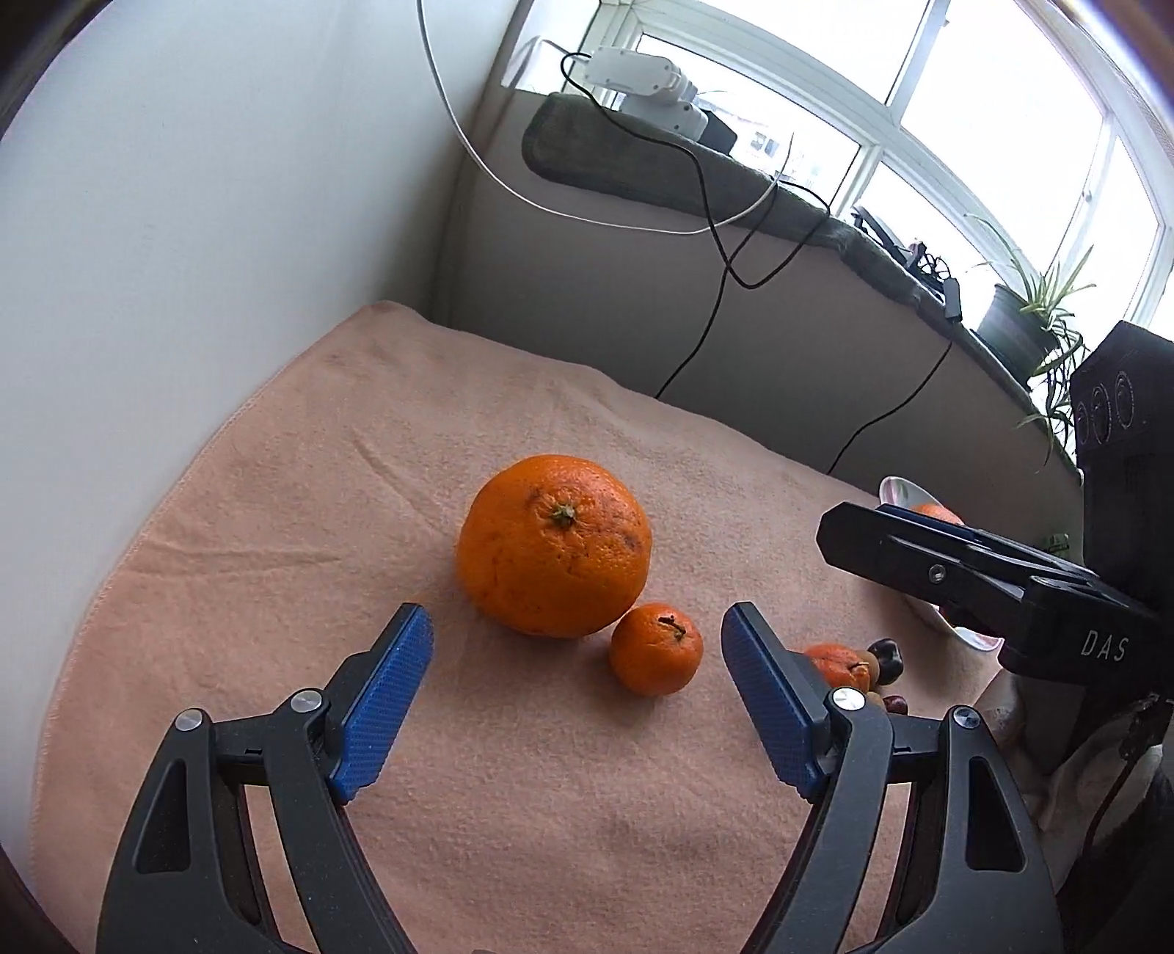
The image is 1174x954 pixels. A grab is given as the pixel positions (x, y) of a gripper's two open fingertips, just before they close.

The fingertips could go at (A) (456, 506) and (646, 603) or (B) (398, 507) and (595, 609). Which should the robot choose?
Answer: A

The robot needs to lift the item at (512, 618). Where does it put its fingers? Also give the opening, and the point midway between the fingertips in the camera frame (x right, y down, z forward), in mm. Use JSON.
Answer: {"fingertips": [[448, 504], [653, 609]], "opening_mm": 90, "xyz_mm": [-11, 27, 171]}

